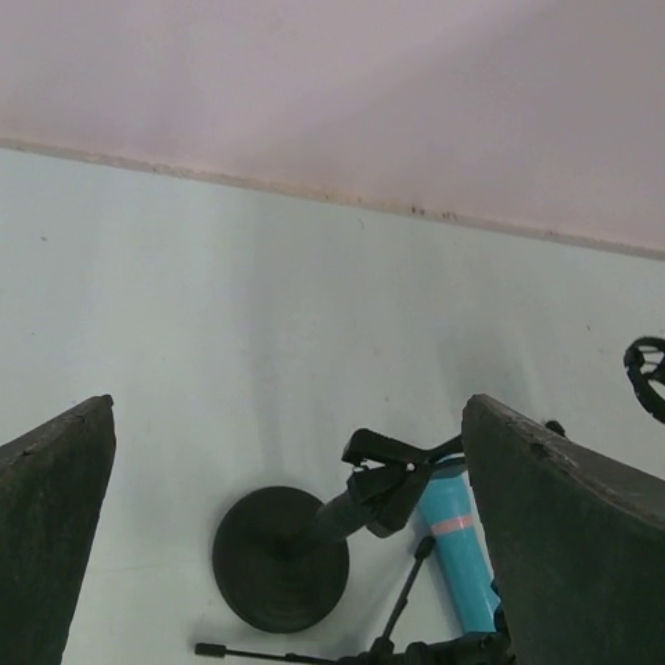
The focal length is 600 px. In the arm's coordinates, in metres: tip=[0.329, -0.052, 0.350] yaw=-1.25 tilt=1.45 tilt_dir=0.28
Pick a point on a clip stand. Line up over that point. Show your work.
Clip stand: at (279, 547)
Spot straight below the gripper: (149, 611)
Offset right in the image ≈ 0.091 m
Offset up in the image ≈ 0.048 m
Image right, in the arm's axes = (cos(yaw), sin(yaw)) = (cos(-1.25), sin(-1.25)) = (0.315, -0.949)
Image up, in the arm's axes = (-sin(yaw), cos(yaw)) = (0.949, 0.315)
Move = offset right × image right + offset up × image up = 0.091 × (0.315, -0.949) + 0.048 × (0.949, 0.315) = (0.074, -0.071) m
Goal = tip + move = (0.329, -0.052) + (0.074, -0.071) = (0.403, -0.123) m
Length of the move = √(0.074² + (-0.071)²) = 0.103 m
Lined up to begin with (within 0.02 m)? 0.103 ≥ 0.02, so no
